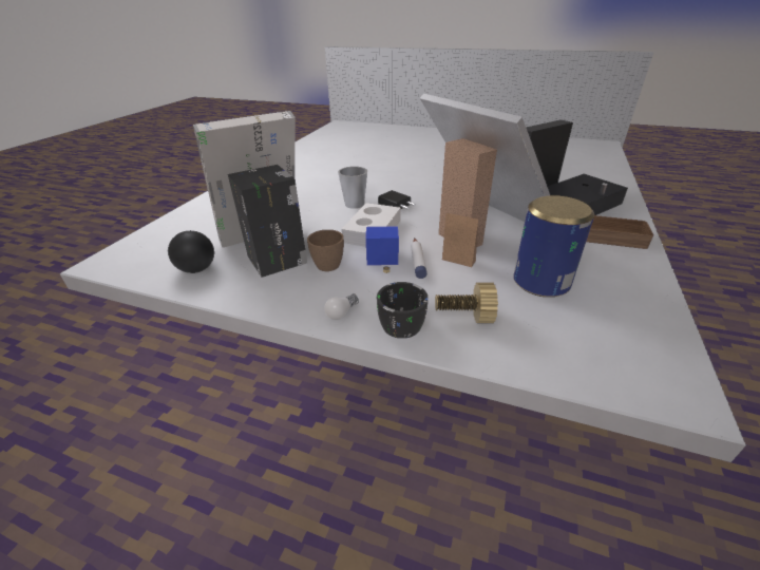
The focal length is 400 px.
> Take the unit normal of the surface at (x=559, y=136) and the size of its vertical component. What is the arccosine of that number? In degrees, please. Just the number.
90
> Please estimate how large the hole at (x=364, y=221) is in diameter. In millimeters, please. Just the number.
27
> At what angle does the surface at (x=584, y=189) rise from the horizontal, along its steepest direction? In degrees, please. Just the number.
0
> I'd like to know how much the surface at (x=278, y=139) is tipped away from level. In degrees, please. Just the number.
70
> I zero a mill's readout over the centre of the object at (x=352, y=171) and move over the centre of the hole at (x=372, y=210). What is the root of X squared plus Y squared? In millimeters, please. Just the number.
89
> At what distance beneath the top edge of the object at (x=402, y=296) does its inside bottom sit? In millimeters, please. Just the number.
40
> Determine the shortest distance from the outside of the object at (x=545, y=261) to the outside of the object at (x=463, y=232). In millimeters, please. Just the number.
57
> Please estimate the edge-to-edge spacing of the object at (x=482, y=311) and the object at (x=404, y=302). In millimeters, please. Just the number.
11
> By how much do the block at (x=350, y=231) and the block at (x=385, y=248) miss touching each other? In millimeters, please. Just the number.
10
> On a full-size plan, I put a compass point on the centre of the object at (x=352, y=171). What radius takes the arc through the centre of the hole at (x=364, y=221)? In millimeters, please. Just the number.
124
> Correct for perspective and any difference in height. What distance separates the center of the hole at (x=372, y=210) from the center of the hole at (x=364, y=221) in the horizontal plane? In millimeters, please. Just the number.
43
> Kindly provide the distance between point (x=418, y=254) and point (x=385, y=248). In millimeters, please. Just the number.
48
